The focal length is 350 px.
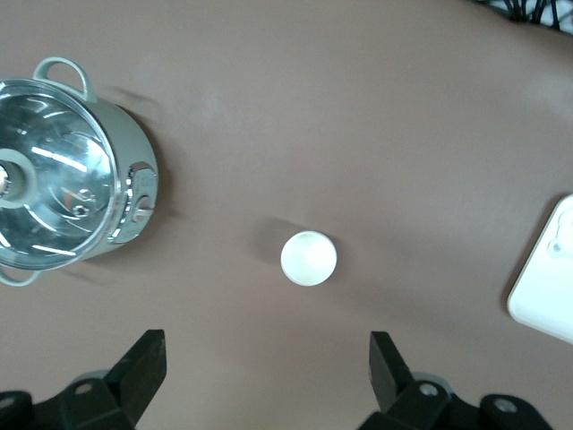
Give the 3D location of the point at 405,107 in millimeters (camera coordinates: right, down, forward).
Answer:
(179, -172, 535)

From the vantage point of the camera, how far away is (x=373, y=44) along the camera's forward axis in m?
0.525

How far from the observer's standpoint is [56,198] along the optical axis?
1.694 ft

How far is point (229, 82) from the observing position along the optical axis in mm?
539

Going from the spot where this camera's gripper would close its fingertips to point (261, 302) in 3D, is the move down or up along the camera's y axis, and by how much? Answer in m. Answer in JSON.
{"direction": "down", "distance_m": 0.078}

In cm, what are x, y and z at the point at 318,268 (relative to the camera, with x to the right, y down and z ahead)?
(4.1, 7.0, 49.4)

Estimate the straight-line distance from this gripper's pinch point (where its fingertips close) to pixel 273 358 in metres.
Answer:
0.465

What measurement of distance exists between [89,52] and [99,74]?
0.122 feet

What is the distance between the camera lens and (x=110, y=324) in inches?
23.52

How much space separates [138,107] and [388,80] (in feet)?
1.293

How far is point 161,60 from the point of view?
53.8cm

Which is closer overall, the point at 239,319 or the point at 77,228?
the point at 77,228

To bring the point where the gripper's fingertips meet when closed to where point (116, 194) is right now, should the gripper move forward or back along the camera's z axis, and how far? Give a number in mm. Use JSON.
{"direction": "forward", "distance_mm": 268}

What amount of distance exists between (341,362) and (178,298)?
29.8cm

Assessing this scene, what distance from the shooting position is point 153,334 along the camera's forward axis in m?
0.144

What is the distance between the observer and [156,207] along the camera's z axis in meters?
0.569

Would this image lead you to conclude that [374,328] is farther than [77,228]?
Yes

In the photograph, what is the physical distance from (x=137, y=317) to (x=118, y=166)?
291mm

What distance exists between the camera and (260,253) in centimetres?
57.3

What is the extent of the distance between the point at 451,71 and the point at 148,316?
0.632 metres

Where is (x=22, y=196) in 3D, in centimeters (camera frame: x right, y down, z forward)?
(-31.4, -2.6, 40.5)

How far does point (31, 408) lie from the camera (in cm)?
10.5

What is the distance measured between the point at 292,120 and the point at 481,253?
373mm

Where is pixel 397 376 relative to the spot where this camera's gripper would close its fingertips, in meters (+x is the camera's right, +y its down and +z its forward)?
(0.046, -0.010, -0.049)

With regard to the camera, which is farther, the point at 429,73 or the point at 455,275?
the point at 455,275
